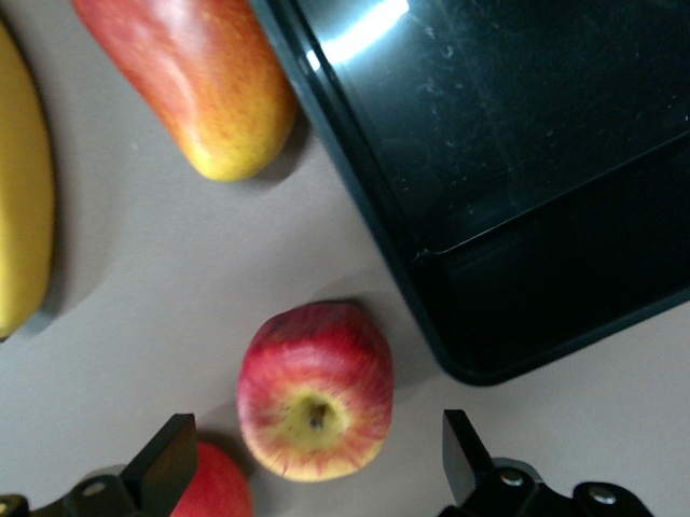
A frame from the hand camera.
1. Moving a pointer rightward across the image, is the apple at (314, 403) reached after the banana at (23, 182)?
yes
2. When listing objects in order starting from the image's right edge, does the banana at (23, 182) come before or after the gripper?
after
